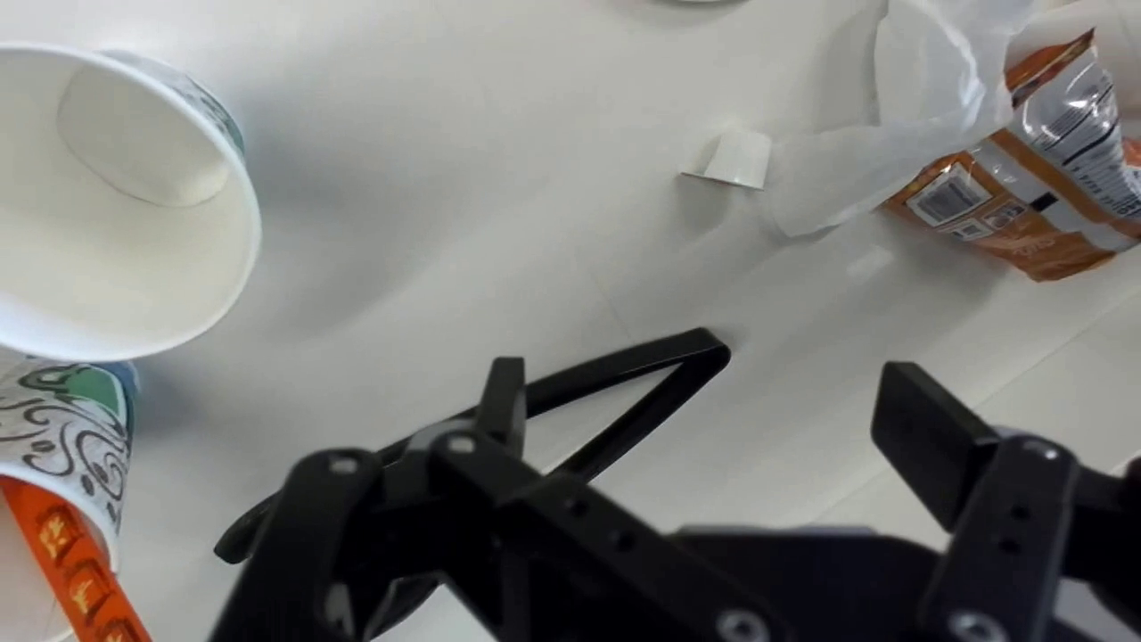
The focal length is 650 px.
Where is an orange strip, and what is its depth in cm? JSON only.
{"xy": [61, 560], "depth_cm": 22.8}
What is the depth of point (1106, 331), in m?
0.570
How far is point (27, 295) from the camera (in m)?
0.194
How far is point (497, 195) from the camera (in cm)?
32.8
